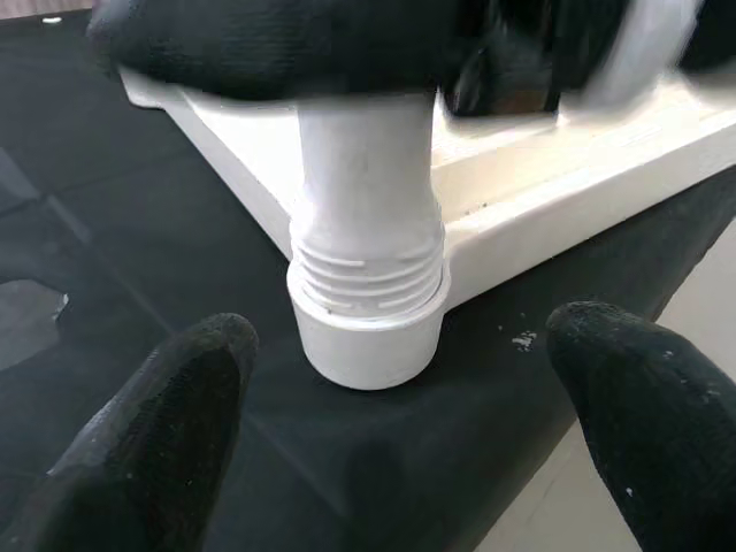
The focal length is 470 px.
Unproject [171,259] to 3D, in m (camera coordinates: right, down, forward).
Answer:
(-0.100, -0.007, 0.234)

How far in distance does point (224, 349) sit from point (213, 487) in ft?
0.076

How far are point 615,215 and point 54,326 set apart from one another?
0.275 metres

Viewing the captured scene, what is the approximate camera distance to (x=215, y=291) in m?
0.216

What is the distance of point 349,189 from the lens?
0.118 meters

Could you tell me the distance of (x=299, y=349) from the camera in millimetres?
190

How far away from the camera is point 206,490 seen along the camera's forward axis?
7.2 centimetres

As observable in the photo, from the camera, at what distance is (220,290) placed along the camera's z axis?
0.712 feet

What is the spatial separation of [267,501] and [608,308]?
0.115 metres

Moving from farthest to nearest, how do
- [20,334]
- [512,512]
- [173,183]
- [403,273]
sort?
1. [173,183]
2. [20,334]
3. [512,512]
4. [403,273]

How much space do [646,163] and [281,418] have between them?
20.6cm

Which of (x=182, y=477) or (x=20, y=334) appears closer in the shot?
(x=182, y=477)

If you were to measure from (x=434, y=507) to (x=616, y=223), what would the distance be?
0.194m

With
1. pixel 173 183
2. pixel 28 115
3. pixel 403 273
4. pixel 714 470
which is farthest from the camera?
pixel 28 115

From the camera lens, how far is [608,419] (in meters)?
0.079

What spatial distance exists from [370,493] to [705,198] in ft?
0.903

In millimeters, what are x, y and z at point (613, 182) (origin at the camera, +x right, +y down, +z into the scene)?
(112, -43, 218)

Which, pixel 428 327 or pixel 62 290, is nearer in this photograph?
pixel 428 327

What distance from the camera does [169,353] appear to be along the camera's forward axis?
7.7cm

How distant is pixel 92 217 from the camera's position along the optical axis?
26.2 cm

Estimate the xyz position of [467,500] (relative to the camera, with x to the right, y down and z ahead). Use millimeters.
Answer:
(30, 72, 149)

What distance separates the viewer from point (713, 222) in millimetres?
274

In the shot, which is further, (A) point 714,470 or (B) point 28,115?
(B) point 28,115
